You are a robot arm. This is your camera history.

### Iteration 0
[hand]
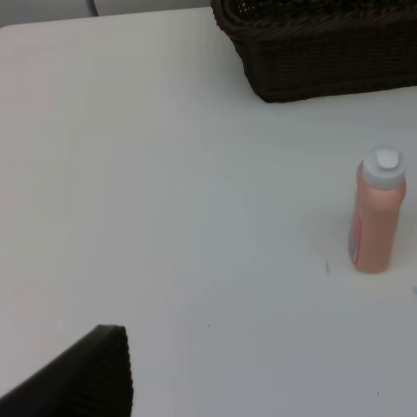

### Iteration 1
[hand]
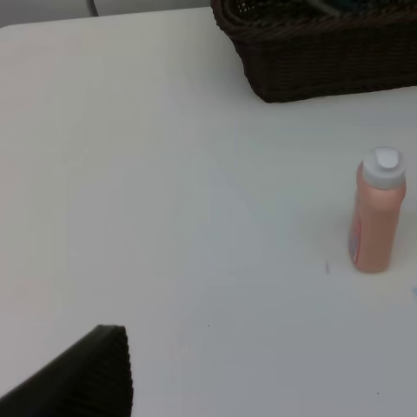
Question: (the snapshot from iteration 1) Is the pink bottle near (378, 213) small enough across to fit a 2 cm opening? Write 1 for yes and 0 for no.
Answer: 0

